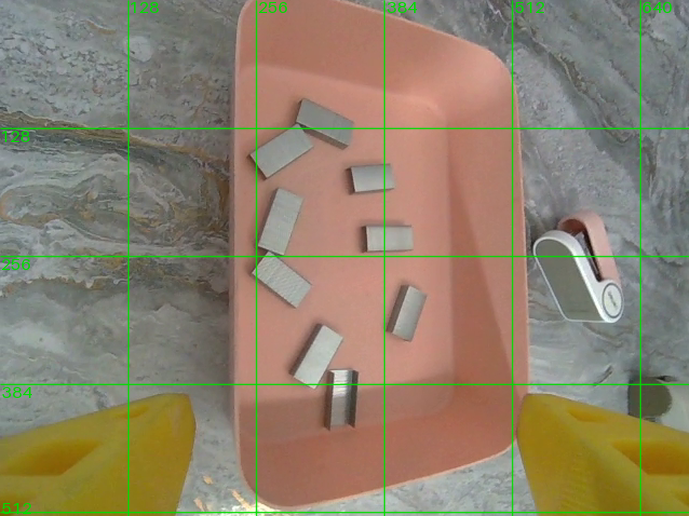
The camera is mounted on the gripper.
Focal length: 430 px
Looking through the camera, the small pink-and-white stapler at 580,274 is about 239 millimetres away.
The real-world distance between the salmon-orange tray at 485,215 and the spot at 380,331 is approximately 77 millimetres.
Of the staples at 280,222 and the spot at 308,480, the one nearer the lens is the spot at 308,480.
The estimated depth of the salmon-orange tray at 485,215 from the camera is 209 millimetres.
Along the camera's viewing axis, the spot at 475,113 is 213 millimetres out.
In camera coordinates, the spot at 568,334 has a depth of 269 millimetres.
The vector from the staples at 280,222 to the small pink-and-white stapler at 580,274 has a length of 173 millimetres.
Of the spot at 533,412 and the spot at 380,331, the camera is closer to the spot at 533,412.
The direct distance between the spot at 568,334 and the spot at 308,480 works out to 197 millimetres.
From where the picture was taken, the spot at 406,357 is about 210 millimetres away.
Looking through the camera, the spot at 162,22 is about 172 millimetres away.
